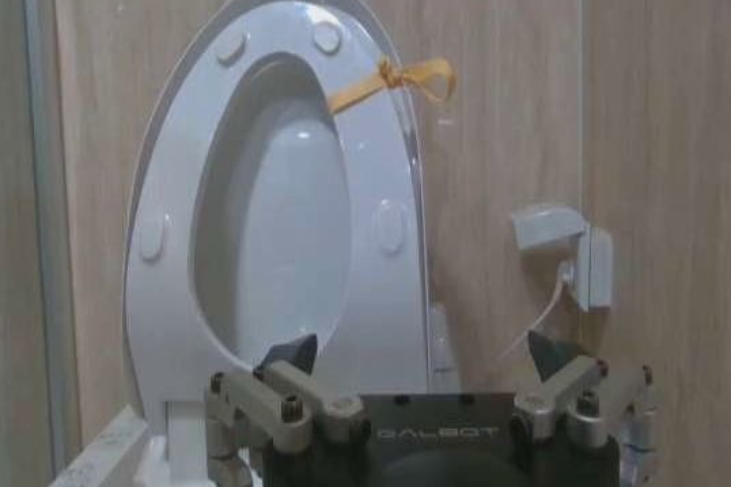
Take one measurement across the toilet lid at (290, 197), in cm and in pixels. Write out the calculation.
Real span ≈ 37.4 cm
Endpoints: (130, 207), (421, 190)
Span in pixels = √((421 − 130)² + (207 − 190)²) = 291 px
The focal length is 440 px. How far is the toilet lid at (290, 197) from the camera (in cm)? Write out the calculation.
Depth = focal length × real span / span in pixels = 440 × 37.4 / 291 = 56.5 cm
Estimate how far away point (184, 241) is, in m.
0.54
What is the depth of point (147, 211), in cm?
54.9
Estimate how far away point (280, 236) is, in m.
0.60
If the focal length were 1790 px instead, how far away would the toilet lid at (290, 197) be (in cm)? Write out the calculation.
Depth = focal length × real span / span in pixels = 1790 × 37.4 / 291 = 230.1 cm
